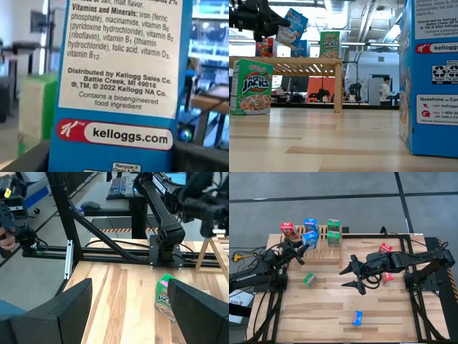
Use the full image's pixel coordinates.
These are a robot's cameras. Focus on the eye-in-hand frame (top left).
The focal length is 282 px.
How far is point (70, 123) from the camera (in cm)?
8.9
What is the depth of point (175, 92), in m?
0.092
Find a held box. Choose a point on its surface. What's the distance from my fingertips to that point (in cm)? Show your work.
Where the fingertips would meet: pixel (102, 152), depth ≈ 11.0 cm
Held box: pixel (120, 109), depth ≈ 9.0 cm
Ahead = object depth − fingertip depth = 9.0 − 11.0 = -2.0 cm
Right of the fingertips ≈ 0.4 cm
Down from the fingertips ≈ -1.7 cm
Total distance = √(ahead² + right² + down²) = √((-2.0)² + 0.4² + (-1.7)²) = 2.7 cm
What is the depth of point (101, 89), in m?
0.090
